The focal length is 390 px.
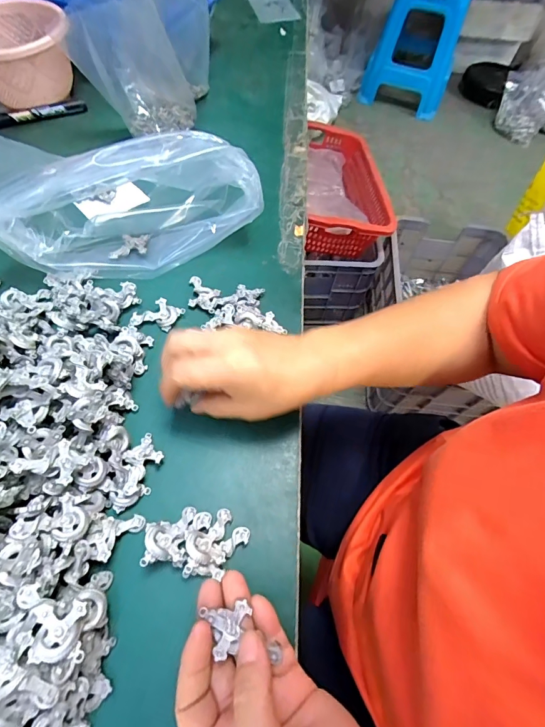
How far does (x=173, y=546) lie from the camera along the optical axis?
0.28 metres

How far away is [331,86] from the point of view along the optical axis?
1576 mm

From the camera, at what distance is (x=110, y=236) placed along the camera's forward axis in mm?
414

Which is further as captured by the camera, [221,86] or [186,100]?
[221,86]

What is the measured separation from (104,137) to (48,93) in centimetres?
11.5

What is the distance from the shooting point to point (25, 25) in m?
0.51

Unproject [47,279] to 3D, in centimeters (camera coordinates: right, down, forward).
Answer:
(-22.9, -8.6, 37.9)

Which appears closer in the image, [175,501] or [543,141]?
[175,501]

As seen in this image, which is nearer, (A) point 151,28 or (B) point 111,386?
(B) point 111,386

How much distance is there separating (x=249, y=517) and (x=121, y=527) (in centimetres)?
9.5

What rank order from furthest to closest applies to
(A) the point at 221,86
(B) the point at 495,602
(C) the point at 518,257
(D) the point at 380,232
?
1. (D) the point at 380,232
2. (C) the point at 518,257
3. (A) the point at 221,86
4. (B) the point at 495,602

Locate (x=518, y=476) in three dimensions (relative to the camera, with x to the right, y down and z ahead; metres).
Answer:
(0.120, 0.054, 0.196)

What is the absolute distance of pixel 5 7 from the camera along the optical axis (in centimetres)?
49.0

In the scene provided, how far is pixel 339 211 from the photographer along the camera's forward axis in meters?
1.08

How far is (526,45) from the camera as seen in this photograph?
1428 mm

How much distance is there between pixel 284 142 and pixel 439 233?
3.407ft

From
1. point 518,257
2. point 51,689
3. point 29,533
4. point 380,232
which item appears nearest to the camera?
point 51,689

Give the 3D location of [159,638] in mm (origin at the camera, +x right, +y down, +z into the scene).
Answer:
(-78, 186, 270)

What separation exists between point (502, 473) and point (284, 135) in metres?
0.51

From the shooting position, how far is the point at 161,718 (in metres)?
0.25

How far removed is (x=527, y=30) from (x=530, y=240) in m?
1.34

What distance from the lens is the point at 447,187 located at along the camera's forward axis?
147.4cm

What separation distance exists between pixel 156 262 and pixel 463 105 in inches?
67.93
